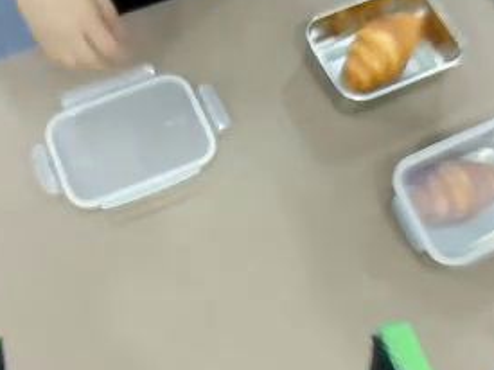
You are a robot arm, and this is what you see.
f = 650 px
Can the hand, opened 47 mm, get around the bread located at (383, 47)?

No

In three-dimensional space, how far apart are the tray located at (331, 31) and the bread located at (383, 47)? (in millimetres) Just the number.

77

